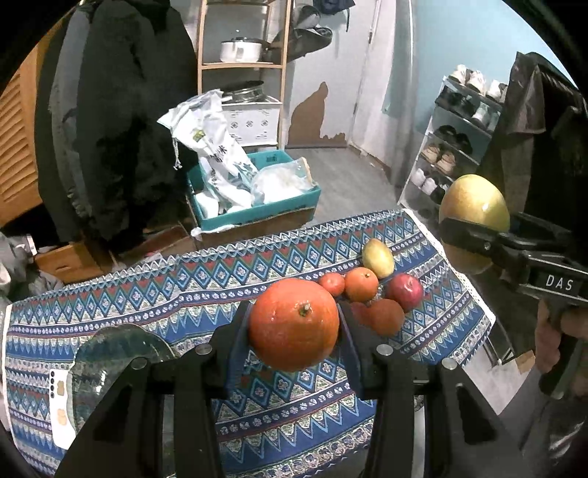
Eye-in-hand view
The point at [272, 150] or the point at [335, 282], which one's closer? Format: JSON
=> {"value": "point at [335, 282]"}
What is the true 3D distance from the point at [455, 323] to the point at [201, 360] (m)? Format: JSON
=> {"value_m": 0.488}
From where this photo was taken, how far away is the point at [378, 159] (m)? Format: JSON
=> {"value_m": 1.693}
depth check: the point at [455, 323] beyond the point at [419, 75]? Format: JSON
=> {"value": false}
If I'm looking through this camera, how far away is the point at [201, 360] (m)? Format: JSON
=> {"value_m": 0.069}
i need the depth for the point at [454, 114]
(Unit: m) Format: JSON
=> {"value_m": 0.751}
